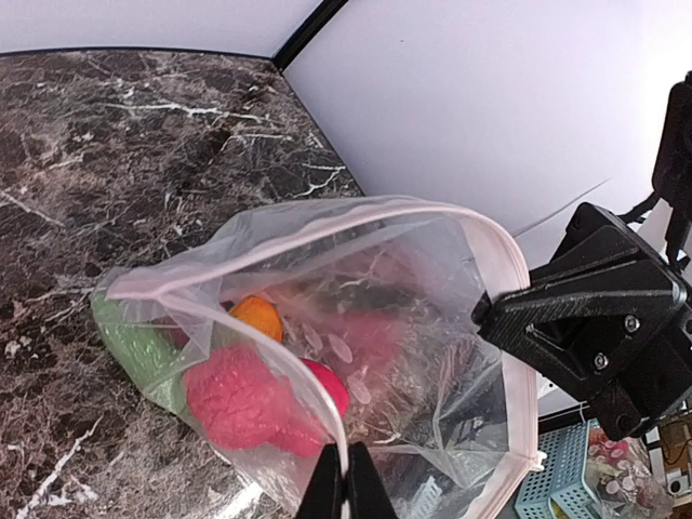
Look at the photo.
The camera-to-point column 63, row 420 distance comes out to nine inches.
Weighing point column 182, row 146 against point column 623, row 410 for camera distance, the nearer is point column 623, row 410.
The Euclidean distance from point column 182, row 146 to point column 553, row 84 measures twenty-three inches.
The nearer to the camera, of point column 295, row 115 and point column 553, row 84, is point column 553, row 84.
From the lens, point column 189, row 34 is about twenty-one inches away.
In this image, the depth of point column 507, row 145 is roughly twenty-three inches.
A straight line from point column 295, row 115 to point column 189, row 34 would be ten inches long.
